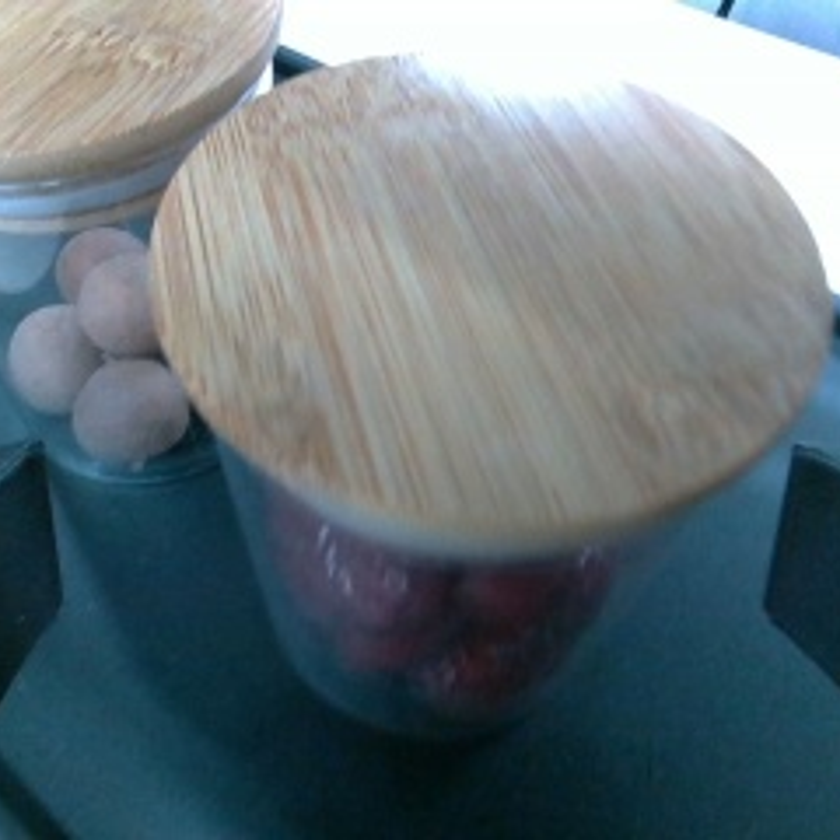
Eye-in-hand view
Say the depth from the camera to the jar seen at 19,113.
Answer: 9.4cm or so.
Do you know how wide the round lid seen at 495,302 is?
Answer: Around 6.3cm across.
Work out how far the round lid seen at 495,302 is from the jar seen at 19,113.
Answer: Close to 6.5cm.
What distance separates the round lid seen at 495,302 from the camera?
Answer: I'd say 7.2cm.
